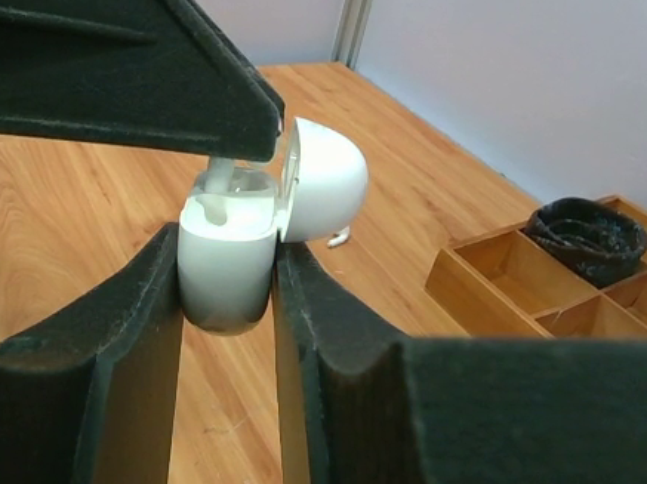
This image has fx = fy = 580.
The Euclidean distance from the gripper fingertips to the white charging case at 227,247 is 3.7 cm.
